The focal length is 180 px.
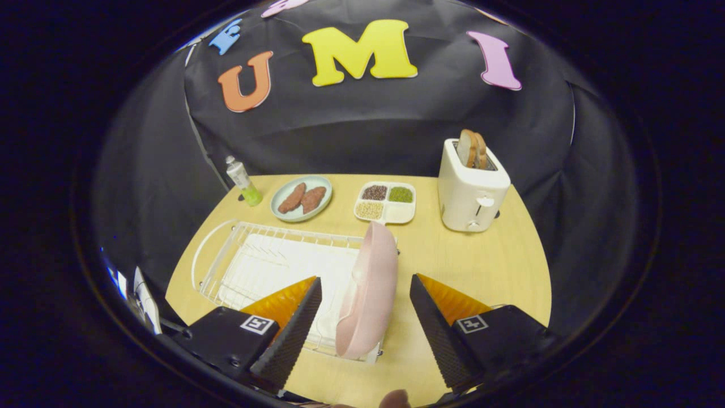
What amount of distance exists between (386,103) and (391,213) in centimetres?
39.9

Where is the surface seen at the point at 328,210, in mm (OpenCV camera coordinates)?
(-110, 6, 509)

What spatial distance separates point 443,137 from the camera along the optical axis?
1.788 ft

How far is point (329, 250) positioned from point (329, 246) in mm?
11

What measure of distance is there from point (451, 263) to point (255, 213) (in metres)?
0.595

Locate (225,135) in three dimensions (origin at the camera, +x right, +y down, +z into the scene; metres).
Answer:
(-0.696, -0.413, 0.611)

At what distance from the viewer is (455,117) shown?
0.476 metres

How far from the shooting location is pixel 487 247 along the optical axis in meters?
0.359

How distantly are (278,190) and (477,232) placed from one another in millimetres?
622

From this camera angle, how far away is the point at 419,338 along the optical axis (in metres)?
0.232

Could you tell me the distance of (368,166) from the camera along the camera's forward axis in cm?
69.4

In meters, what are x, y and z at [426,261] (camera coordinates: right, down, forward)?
(0.125, 0.128, 0.359)

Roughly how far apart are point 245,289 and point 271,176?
1.840ft

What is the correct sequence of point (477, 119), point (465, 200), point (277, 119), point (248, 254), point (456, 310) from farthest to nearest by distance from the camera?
point (277, 119), point (477, 119), point (248, 254), point (465, 200), point (456, 310)

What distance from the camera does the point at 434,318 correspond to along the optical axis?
8.1cm

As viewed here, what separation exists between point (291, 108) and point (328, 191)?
0.391m

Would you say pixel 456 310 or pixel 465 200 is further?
pixel 465 200

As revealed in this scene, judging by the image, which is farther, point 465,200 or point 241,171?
point 241,171

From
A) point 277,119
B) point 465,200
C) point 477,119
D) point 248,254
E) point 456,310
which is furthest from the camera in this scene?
point 277,119

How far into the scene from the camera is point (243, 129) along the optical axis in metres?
0.594

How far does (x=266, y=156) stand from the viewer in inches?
27.83

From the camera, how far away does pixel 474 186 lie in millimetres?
301

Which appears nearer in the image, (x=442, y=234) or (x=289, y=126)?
(x=442, y=234)
